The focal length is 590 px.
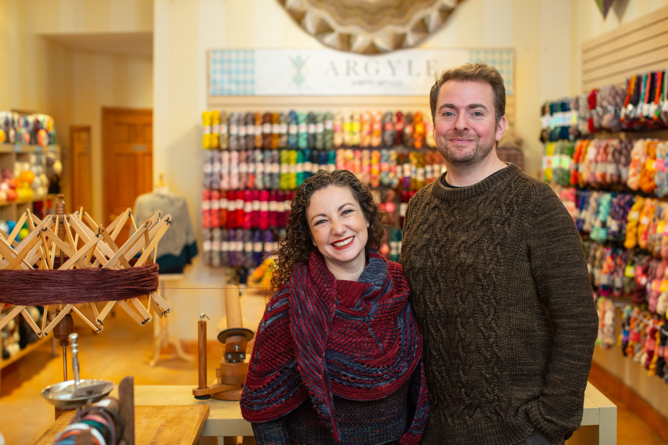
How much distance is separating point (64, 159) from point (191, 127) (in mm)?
2779

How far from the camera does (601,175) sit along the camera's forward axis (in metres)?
3.85

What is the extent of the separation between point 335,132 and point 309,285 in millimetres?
3438

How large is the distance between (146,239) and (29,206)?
4060mm

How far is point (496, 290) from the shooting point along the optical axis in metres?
1.63

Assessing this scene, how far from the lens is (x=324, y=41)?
17.0 ft

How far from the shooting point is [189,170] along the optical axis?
5.39 m

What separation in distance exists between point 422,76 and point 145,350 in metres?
3.49

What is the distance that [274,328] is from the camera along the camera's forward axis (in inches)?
64.2

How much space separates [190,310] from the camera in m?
2.08

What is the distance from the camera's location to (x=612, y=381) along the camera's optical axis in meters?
4.33

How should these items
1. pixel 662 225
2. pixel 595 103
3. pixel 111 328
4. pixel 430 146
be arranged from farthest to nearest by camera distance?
1. pixel 111 328
2. pixel 430 146
3. pixel 595 103
4. pixel 662 225

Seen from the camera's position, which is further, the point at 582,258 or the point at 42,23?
the point at 42,23

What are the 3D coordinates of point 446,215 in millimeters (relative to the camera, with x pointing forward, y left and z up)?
(1768, -338, 20)

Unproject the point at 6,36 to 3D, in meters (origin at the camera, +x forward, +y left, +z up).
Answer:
(5.68, 3.15, 1.80)

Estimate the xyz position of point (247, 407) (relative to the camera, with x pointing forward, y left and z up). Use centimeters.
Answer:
(162, 24, -51)

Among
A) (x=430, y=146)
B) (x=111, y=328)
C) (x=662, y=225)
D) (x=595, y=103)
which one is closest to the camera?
(x=662, y=225)

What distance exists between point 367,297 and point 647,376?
3071 millimetres

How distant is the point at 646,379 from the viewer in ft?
12.7

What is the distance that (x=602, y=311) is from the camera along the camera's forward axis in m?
3.92

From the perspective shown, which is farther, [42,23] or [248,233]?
[42,23]

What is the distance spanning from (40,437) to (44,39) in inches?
237

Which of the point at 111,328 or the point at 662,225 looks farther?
the point at 111,328
